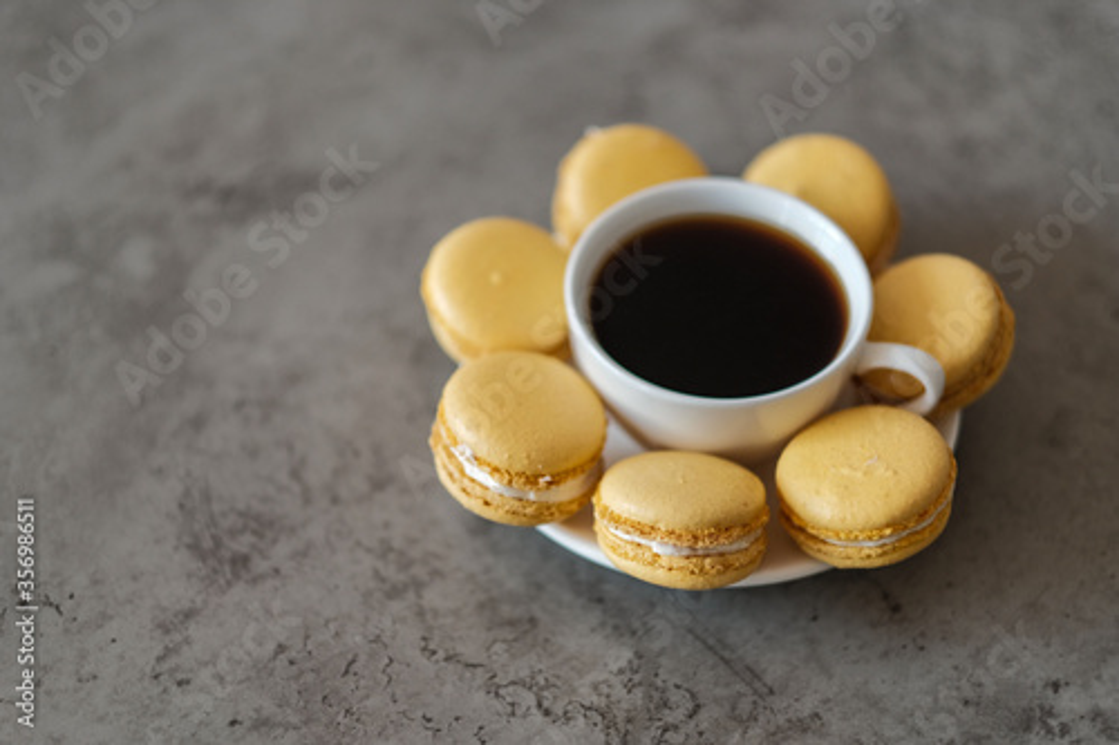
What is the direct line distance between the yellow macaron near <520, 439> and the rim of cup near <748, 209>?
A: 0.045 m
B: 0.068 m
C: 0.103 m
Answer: C
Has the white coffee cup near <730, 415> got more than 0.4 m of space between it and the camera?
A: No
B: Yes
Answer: B
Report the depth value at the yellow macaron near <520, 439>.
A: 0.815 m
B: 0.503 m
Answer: B
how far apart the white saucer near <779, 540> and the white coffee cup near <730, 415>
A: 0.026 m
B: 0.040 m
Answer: B
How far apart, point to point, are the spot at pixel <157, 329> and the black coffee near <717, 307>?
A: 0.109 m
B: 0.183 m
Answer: B
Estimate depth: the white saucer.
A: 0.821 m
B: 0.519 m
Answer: B
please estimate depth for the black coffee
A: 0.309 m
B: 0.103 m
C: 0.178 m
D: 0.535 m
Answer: D
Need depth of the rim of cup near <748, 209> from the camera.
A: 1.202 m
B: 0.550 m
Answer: B
